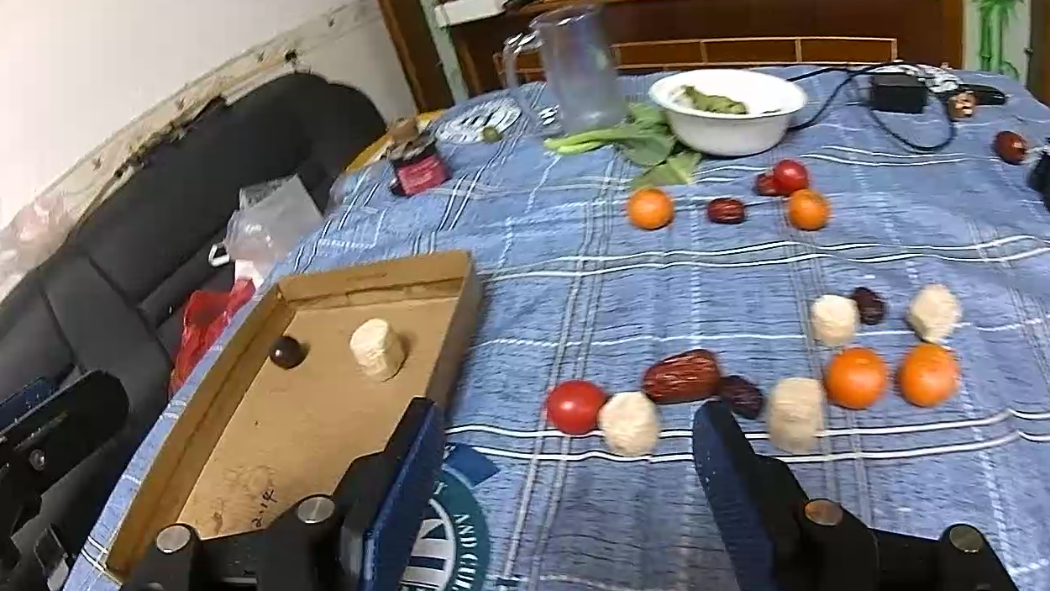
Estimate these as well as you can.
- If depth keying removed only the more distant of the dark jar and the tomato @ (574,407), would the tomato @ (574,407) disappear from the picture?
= no
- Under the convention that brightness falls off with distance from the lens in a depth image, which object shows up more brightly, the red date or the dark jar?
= the red date
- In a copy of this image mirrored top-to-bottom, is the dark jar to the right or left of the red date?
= left
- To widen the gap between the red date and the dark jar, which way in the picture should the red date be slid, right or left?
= right
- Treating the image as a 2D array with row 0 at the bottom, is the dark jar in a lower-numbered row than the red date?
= no
